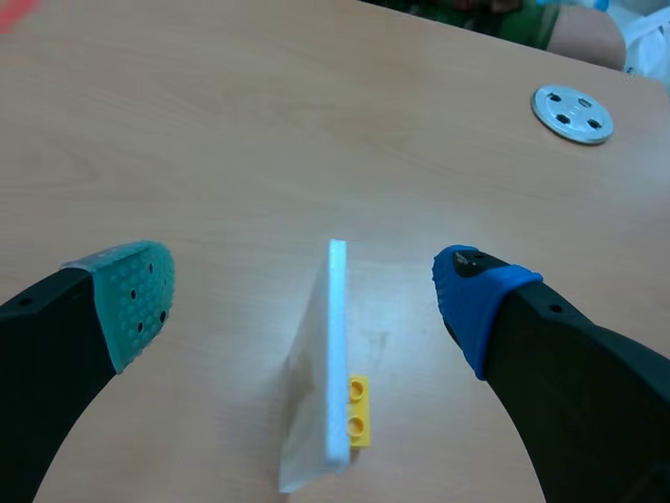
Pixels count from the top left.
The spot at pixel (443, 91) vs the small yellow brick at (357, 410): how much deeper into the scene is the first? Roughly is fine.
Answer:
0.17 m
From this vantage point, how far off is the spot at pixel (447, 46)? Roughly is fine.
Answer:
0.41 m
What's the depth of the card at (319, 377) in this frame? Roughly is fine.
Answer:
0.11 m
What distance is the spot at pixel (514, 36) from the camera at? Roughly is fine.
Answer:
0.52 m
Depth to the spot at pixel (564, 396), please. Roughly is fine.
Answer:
0.08 m
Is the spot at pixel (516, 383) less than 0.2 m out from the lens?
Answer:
Yes
